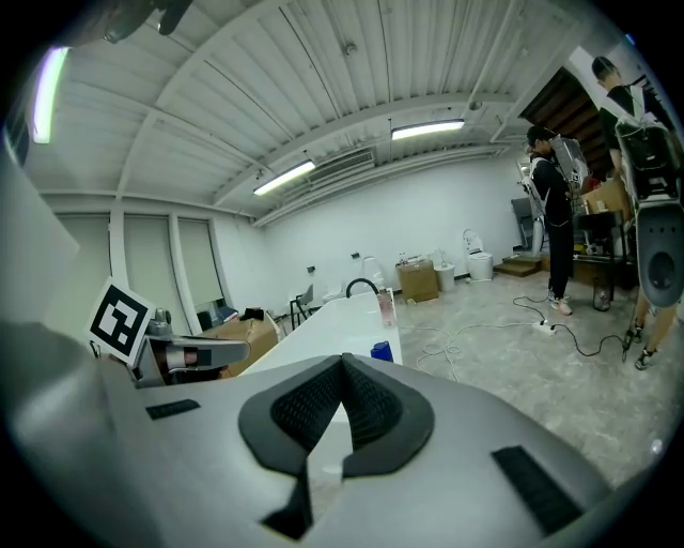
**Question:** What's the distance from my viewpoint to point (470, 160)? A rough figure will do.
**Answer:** 2.5 m

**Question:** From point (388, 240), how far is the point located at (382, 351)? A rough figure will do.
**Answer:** 3.1 m

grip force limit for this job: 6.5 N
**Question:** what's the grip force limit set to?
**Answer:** 6.5 N

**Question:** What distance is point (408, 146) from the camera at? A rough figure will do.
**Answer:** 2.5 m

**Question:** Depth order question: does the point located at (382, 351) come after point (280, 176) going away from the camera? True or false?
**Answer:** false

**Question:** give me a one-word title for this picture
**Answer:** workshop

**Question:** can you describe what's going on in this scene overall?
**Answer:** a gripper with dark ridged fingers is in the foreground, facing a long white table in a big white room. two people wearing backpack-like gear stand on the right, with cables running across the grey floor. there are cardboard boxes and a toilet further back, and a black and white square marker on the left.

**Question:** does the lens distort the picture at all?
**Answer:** yes, it's a strong fisheye view with curved lines and dark corners.

